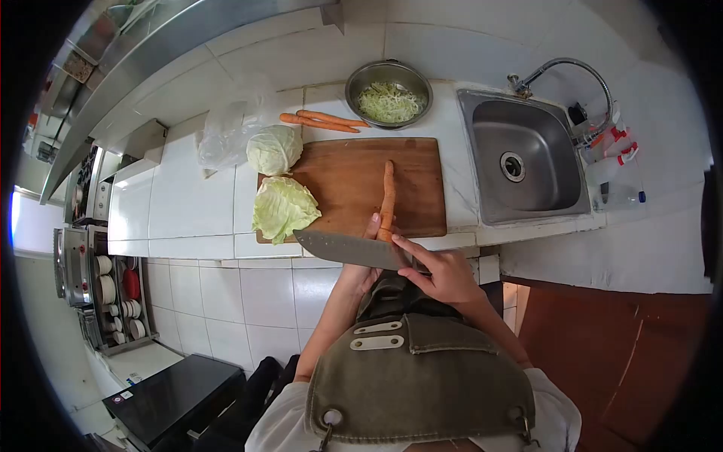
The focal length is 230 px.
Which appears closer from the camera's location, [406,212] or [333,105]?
[406,212]

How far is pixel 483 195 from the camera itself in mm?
491

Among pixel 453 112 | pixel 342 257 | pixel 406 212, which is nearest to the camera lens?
pixel 342 257

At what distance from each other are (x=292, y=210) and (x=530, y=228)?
22.89 inches

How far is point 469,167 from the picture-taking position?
0.505 m

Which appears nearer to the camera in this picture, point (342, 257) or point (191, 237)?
point (342, 257)

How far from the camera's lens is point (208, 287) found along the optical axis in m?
1.364

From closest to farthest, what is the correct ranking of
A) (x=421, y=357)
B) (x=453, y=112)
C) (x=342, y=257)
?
(x=421, y=357) < (x=342, y=257) < (x=453, y=112)

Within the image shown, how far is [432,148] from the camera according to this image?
485mm

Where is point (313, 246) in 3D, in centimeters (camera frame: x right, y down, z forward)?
(-6.9, 3.0, 29.2)

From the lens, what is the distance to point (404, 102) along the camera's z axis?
19.28 inches

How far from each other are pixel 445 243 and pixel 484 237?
10.2cm

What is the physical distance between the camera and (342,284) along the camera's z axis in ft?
1.142

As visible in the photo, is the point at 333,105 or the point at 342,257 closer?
the point at 342,257

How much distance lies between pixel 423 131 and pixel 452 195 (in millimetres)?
170

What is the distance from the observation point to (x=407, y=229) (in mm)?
467

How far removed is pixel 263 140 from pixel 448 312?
1.646 ft

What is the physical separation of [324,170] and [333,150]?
0.167ft

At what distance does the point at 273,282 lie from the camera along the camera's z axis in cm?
138.5

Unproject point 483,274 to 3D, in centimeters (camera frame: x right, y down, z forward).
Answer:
(77.3, 33.5, 137.0)

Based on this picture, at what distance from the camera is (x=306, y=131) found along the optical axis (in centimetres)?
51.5

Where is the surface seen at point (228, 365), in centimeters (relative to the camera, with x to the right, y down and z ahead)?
(-106.5, 109.5, 129.1)

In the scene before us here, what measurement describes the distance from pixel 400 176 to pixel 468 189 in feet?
0.557
